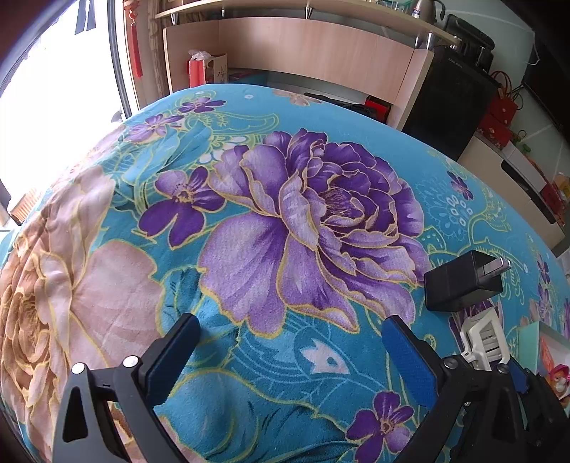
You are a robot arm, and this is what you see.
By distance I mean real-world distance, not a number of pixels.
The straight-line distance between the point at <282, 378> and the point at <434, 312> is 11.6 centimetres.
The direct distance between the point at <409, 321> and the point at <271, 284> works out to 9.6 centimetres.
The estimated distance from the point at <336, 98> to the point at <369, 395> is 155.8 centimetres.
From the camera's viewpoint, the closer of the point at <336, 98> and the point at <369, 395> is the point at <369, 395>.
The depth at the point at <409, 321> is 12.6 centimetres.
